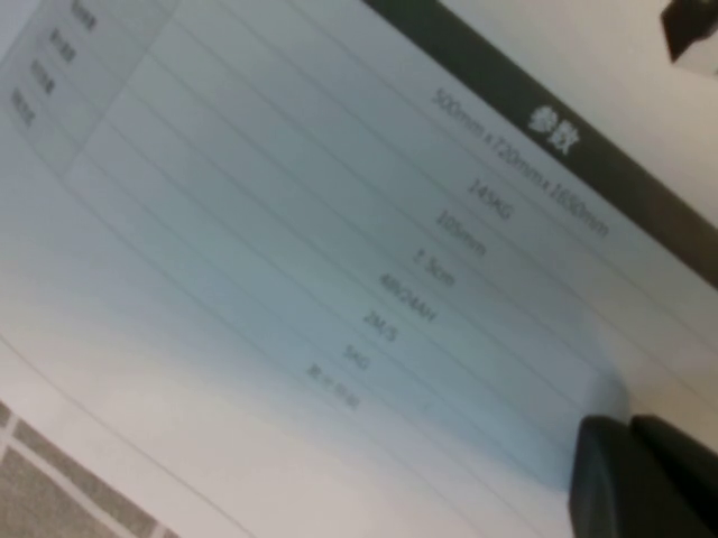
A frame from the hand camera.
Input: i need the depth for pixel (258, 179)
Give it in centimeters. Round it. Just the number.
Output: 13
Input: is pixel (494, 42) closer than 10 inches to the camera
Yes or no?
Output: Yes
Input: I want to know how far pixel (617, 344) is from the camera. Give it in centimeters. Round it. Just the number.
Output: 12
